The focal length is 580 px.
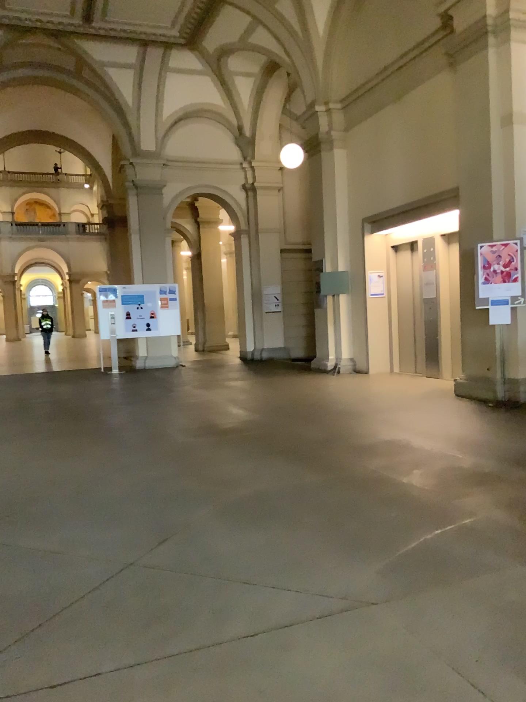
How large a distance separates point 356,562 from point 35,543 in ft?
5.35

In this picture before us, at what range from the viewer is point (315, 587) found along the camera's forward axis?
2.38 metres

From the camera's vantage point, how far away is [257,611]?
2.20 meters

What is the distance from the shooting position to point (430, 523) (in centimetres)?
298

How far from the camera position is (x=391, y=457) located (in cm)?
430

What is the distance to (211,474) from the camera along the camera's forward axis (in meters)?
4.14

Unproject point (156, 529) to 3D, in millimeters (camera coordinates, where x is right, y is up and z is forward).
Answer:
(-565, -993, 3105)

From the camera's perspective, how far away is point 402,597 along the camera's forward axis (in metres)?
2.25

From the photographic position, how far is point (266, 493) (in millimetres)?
3648

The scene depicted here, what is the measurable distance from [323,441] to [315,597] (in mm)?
2680

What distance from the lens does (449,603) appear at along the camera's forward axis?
2.19 m

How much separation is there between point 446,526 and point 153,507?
5.48ft

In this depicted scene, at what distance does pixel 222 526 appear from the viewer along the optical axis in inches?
122

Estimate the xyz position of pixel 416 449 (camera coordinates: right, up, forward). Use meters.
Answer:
(1.20, -0.82, 4.50)

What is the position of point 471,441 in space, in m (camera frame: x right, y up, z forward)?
(1.67, -0.78, 4.64)

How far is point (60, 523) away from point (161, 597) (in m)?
1.16
